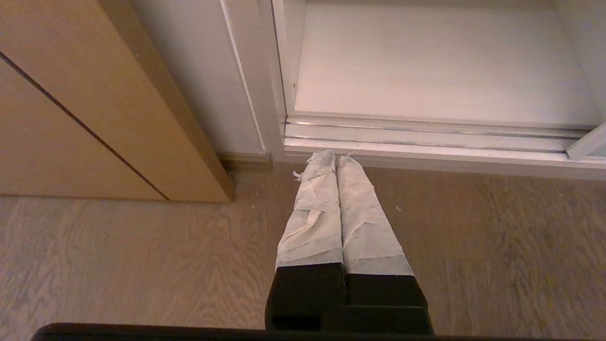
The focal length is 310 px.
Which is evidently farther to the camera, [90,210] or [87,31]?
[90,210]

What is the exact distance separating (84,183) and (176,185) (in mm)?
213

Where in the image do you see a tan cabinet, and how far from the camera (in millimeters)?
(70, 119), 442 millimeters

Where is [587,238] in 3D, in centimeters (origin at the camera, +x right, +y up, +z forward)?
(66.6, -15.0, 71.6)

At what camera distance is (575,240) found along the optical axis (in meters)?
0.714

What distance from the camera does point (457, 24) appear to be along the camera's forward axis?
0.931 metres

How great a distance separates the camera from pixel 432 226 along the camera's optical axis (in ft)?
2.409

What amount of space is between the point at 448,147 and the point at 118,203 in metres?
0.841

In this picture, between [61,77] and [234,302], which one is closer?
[61,77]

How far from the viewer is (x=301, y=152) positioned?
77.1 cm

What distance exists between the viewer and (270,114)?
2.060 feet

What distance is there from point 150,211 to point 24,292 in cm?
31.4

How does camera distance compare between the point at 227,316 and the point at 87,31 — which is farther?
the point at 227,316

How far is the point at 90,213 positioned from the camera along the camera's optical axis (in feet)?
2.479

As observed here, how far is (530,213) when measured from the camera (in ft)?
2.442

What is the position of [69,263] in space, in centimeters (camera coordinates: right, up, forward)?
(-55.5, -20.6, 70.3)

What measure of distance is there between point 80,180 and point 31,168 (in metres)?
0.085

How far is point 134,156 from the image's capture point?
0.540 meters

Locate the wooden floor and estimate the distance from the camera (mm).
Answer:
(142, 260), 704 mm
